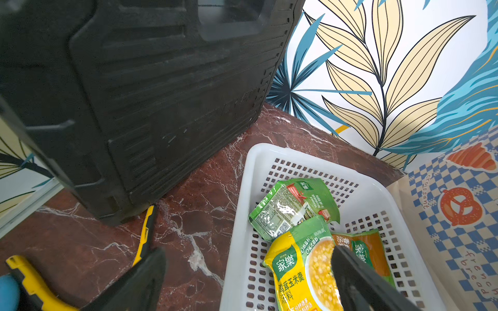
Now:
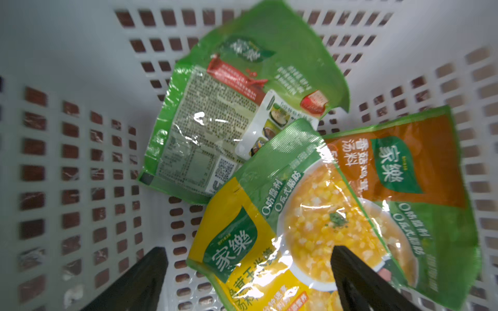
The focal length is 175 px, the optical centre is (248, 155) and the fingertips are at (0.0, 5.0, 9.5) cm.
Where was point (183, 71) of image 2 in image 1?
[279, 184]
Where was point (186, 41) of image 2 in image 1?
[285, 176]
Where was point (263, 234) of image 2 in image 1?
[299, 262]
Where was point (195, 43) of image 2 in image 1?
[287, 178]
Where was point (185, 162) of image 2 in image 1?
[269, 217]
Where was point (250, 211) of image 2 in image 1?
[295, 247]
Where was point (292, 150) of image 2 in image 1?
[315, 228]
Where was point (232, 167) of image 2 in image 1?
[288, 227]
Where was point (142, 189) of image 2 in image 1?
[246, 223]
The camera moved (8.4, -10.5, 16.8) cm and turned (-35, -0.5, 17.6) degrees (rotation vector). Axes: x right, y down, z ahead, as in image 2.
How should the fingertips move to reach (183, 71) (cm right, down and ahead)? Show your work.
Same point in image 1: (279, 184)
Lens distortion: small
With the camera's turn undone = (279, 184) rotated by (35, 0.5, -17.6) degrees = (274, 60)
Parallax in x = 274 − 183 = 91 px
Pixels from centre = 274 − 248 = 26 px
Depth = (focal length × move right − pixels from centre × move ahead) ÷ parallax = (175 × 8.4 − 26 × 16.8) ÷ 91 = (1470 − 436.8) ÷ 91 = 1033.2 ÷ 91 = 11.4 cm
Right of the camera ≈ -4.2 cm
Down from the camera ≈ -5.1 cm
From the fingertips = (right, down, depth) − fingertips = (-4.2, -5.1, 11.4) − (0.0, 5.0, 9.5) = (-4.2, -10.1, 1.9) cm
If I closed now, would that point be between the fingertips? no
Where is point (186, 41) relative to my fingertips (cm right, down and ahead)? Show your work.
Same point in image 1: (285, 176)
Lens distortion: small
With the camera's turn undone = (285, 176) rotated by (35, 0.5, -17.6) degrees = (279, 48)
Parallax in x = 279 − 186 = 93 px
Pixels from centre = 279 − 248 = 31 px
Depth = (focal length × move right − pixels from centre × move ahead) ÷ parallax = (175 × 8.4 − 31 × 16.8) ÷ 93 = (1470 − 520.8) ÷ 93 = 949.2 ÷ 93 = 10.2 cm
Right of the camera ≈ -3.6 cm
Down from the camera ≈ -6.3 cm
From the fingertips = (right, down, depth) − fingertips = (-3.6, -6.3, 10.2) − (0.0, 5.0, 9.5) = (-3.6, -11.3, 0.7) cm
If I closed now, would that point be between the fingertips? no
